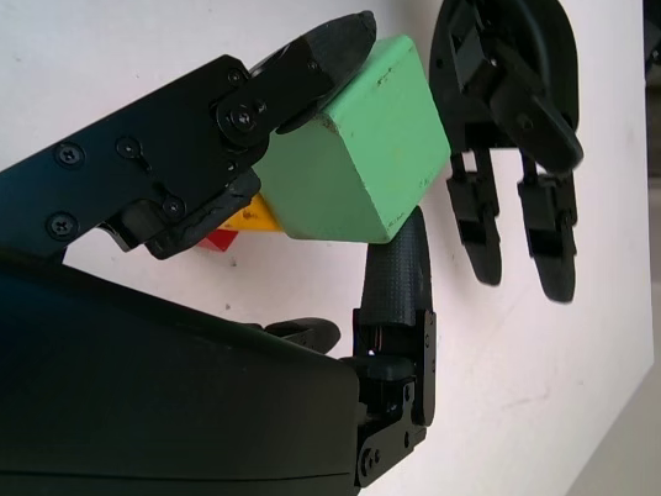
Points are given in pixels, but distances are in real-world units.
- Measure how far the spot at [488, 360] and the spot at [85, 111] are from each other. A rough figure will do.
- 426 mm
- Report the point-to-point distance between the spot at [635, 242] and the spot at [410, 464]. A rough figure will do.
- 502 mm
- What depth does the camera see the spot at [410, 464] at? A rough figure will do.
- 433 mm
